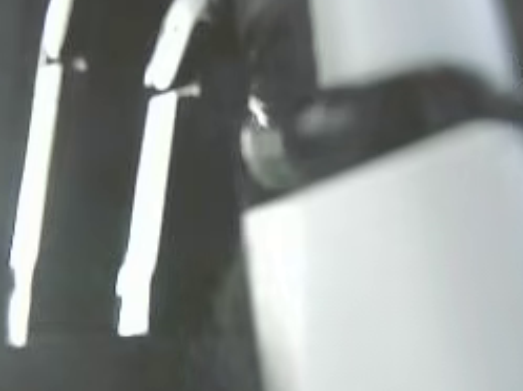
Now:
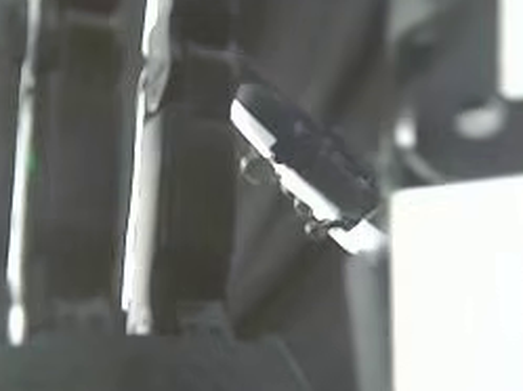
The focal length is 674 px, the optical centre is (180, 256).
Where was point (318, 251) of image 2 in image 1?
hidden
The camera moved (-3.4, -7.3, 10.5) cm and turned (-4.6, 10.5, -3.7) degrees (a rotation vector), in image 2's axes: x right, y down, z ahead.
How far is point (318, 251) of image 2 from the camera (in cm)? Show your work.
Match in image 1: hidden, so can't triangulate
Depth ≈ 81.7 cm
